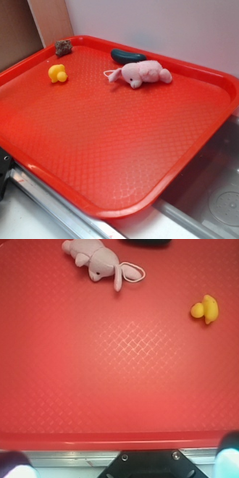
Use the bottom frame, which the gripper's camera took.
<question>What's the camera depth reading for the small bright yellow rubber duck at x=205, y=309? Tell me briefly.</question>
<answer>Around 28.6 centimetres.</answer>
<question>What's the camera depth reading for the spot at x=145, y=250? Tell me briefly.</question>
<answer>Around 32.9 centimetres.</answer>
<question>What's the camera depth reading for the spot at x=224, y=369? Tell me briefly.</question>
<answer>Around 29.7 centimetres.</answer>
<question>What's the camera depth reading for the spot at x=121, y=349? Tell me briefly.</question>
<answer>Around 30.7 centimetres.</answer>
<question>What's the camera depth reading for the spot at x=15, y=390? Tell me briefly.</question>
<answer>Around 30.1 centimetres.</answer>
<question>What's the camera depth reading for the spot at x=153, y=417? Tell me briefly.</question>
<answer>Around 29.1 centimetres.</answer>
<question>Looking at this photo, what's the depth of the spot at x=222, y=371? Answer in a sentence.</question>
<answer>It's roughly 29.7 centimetres from the lens.</answer>
